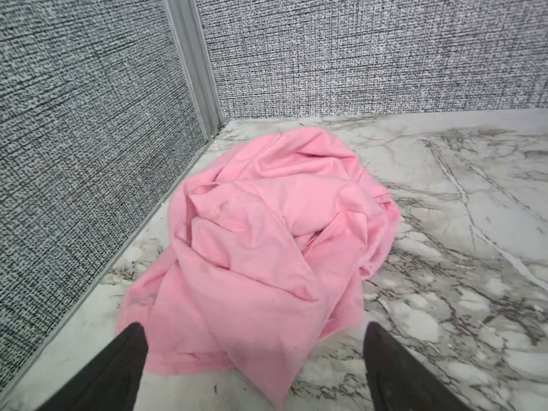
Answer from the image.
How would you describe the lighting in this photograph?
The scene is brightly and fairly evenly lit.
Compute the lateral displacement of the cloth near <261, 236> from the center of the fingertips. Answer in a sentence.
That's 0.011m right.
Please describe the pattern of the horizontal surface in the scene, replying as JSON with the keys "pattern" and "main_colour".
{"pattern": "marbled", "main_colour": "white"}
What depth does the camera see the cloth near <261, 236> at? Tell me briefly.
Estimated at 0.183m.
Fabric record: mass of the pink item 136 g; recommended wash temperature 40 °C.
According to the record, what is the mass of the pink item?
136 g
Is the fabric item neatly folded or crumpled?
The fabric is crumpled in a loose heap.
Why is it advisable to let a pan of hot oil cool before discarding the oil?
Hot oil can cause serious burns and may melt or damage the container it is poured into.
